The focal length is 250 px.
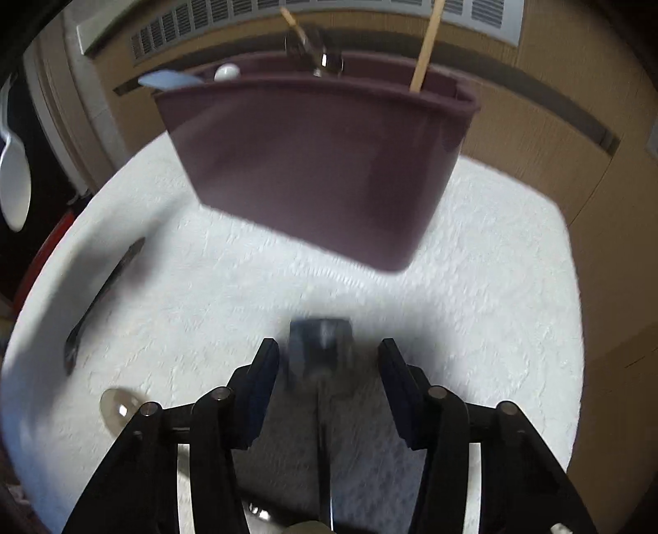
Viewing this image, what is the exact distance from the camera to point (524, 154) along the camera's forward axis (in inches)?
7.25

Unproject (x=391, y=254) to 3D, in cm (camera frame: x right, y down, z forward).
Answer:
(3.5, -1.3, 13.3)

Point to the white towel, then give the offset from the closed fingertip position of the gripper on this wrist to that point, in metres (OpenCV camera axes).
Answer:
(473, 254), offset (0.096, -0.053, 0.019)

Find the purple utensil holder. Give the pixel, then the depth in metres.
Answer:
(317, 164), 0.105 metres

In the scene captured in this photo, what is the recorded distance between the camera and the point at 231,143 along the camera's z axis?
0.115 metres

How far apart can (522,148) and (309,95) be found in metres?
0.248

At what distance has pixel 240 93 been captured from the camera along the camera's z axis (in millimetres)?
84

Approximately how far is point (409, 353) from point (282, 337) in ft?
0.212

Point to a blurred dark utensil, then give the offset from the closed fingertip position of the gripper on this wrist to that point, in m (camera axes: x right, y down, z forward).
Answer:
(321, 349), offset (-0.004, -0.002, -0.010)

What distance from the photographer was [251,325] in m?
0.129

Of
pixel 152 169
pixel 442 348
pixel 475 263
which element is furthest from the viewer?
pixel 152 169

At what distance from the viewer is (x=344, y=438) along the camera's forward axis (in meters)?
0.098

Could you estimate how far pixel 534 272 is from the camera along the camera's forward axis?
0.140 m

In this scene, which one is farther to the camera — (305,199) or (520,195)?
(520,195)

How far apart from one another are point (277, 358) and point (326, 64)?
167 millimetres

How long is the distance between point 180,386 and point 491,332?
0.174m

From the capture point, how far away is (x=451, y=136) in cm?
7.2

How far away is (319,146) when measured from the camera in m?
0.096

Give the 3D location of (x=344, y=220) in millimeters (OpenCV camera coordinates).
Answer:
(9, -30, 127)

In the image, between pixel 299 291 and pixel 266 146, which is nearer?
pixel 266 146
